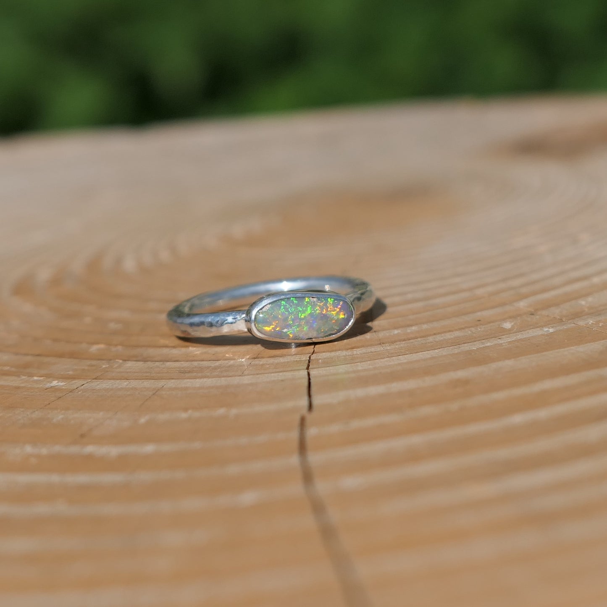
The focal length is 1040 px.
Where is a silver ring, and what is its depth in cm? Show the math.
Location: (277, 309)
Edge pixels: (168, 320), (374, 301)
Apparent span = sqrt((374 - 168)^2 + (320 - 301)^2) = 207 px
Physical span ≈ 2.0 cm
Depth = focal length * physical span / apparent span = 1040 * 2.0 / 207 = 10.0 cm
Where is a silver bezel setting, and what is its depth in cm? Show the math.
Location: (295, 294)
Edge pixels: (245, 317), (354, 312)
Apparent span = sqrt((354 - 245)^2 + (317 - 312)^2) = 109 px
Physical span ≈ 1.1 cm
Depth = focal length * physical span / apparent span = 1040 * 1.1 / 109 = 10.5 cm
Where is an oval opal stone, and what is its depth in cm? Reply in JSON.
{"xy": [303, 317], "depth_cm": 10.0}
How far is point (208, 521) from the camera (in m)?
0.075
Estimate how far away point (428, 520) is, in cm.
7.3
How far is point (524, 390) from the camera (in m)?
0.082
